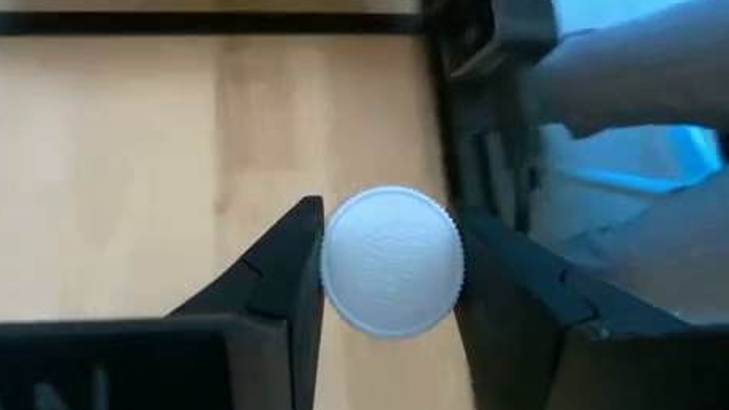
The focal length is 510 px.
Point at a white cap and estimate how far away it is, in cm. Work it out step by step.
Pixel: (391, 263)
Opposite edges: (392, 187), (392, 337)
Size in the image = 337 - 187 = 150 px
True size ≈ 2.6 cm
Depth = focal length · true size / size in the image = 510 · 2.6 / 150 = 8.8 cm
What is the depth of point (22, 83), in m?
0.205
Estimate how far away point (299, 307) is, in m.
0.075
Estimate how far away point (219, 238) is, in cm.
19.9
